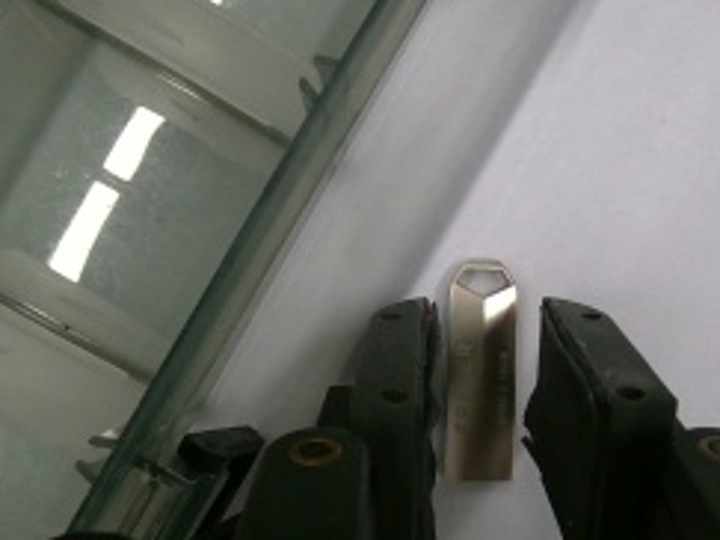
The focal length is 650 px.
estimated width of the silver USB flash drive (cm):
1.1
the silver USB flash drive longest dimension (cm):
3.7
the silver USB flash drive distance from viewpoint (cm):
10.5
